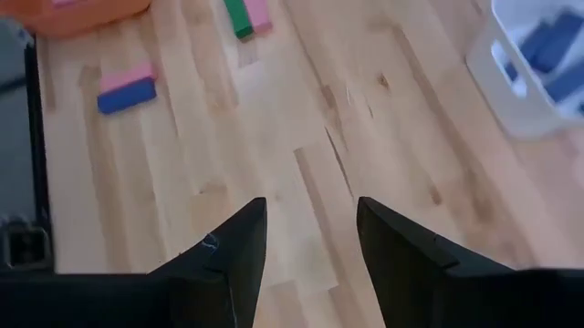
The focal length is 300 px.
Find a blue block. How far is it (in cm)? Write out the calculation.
Location: (132, 95)
Endpoints: (99, 106), (154, 86)
Apparent span = sqrt((154 - 99)^2 + (106 - 86)^2) = 59 px
Actual span: about 7.7 cm
Distance from the camera = focal length * actual span / apparent span = 300 * 7.7 / 59 = 39.2 cm
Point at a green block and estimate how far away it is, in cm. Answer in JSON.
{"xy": [242, 24], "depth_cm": 38.3}
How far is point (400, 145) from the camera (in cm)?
32.9
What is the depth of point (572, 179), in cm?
29.6
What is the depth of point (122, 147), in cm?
38.1
